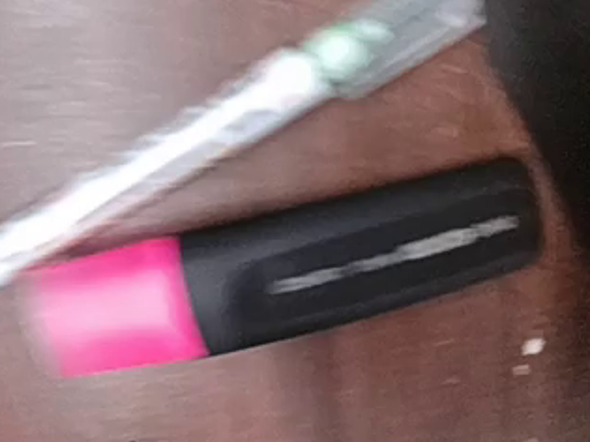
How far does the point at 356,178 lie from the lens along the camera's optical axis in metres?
0.133

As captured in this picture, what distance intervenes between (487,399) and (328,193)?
0.064 metres

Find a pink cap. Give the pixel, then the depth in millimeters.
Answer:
(117, 308), 124 millimeters

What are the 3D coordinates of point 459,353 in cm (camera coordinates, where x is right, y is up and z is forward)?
(3.8, -3.1, 14.2)

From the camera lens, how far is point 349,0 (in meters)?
0.124

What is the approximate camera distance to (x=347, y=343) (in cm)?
14.2

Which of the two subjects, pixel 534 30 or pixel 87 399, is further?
pixel 87 399

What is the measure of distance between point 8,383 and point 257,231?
0.080 metres

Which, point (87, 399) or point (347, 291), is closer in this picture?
point (347, 291)

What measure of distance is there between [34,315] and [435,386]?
0.096 metres

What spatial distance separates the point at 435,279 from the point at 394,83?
0.041 metres

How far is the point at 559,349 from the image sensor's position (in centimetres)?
14.2

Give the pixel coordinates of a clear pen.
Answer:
(184, 143)

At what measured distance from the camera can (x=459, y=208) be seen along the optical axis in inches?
4.85

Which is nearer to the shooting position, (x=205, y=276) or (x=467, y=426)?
(x=205, y=276)

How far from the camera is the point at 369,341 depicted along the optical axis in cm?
14.2

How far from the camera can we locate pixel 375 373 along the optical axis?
144 millimetres

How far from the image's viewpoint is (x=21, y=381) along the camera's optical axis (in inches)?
5.80

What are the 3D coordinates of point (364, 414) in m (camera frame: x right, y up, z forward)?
(0.017, -0.046, 0.147)
